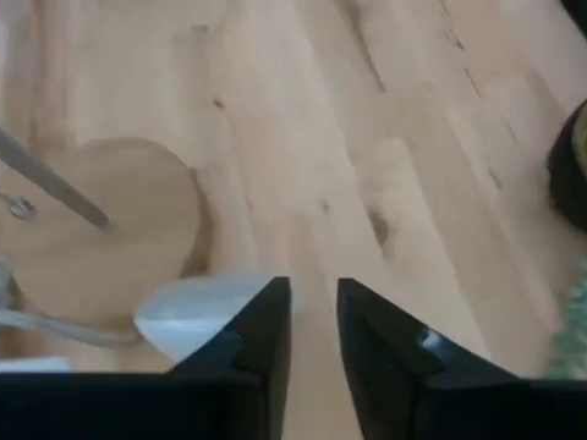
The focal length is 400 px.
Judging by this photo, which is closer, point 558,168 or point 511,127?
point 558,168

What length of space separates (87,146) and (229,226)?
12.2 centimetres

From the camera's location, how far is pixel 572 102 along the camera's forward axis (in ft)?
1.01

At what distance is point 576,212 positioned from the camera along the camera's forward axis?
251 millimetres

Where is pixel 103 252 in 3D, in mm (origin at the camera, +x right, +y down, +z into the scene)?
(-127, 22, 256)

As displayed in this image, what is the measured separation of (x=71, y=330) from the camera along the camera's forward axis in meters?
0.26

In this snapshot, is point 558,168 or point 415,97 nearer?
point 558,168

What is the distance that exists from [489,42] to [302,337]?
289 millimetres

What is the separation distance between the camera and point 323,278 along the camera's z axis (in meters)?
0.27

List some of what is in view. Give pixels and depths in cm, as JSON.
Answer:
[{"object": "lightbulb", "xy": [196, 313], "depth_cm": 19.4}]

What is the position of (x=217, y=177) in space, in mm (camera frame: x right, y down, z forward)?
(-60, -33, 304)

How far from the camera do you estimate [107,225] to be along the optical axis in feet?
0.86

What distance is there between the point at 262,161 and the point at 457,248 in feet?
0.51

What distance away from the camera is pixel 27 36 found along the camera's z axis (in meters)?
0.38

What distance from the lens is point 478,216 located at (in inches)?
10.97

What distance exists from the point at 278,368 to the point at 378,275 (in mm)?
205

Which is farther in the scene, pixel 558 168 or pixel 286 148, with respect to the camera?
pixel 286 148

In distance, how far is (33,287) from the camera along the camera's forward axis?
0.25m
